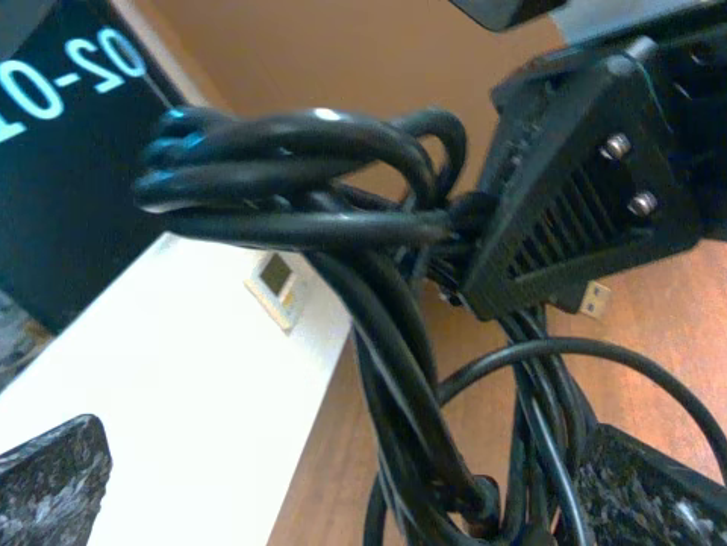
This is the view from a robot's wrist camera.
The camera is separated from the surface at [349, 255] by four inches.
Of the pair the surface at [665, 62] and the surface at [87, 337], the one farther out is the surface at [87, 337].
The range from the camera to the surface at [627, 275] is twenty-eight inches.
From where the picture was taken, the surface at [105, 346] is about twenty-three inches away.
